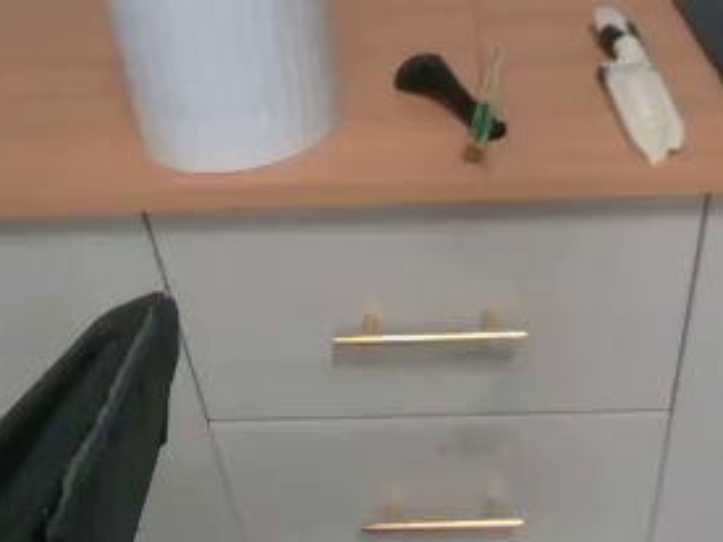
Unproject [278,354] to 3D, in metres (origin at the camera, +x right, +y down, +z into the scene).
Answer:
(-0.062, 0.066, 0.672)

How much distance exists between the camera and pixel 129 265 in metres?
0.634

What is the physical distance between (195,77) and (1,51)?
37.2 centimetres

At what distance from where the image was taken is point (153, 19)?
53.7cm

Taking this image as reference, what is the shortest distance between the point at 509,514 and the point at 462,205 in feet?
1.095

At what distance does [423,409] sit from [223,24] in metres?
0.330

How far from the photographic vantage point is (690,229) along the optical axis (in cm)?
57.8

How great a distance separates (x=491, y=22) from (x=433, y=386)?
333 mm

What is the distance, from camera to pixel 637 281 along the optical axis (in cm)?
60.8

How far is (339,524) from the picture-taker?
789mm

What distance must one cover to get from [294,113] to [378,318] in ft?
0.523

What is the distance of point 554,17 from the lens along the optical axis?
78.1 centimetres

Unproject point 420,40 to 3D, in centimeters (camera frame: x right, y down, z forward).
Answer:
(5.2, -19.5, 75.4)

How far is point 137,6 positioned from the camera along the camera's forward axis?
537mm

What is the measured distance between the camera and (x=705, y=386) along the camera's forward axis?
0.664 meters

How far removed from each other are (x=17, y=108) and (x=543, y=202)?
1.377 ft

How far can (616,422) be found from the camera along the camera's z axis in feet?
2.276

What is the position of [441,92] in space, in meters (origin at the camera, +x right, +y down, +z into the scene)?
(0.060, -0.130, 0.644)
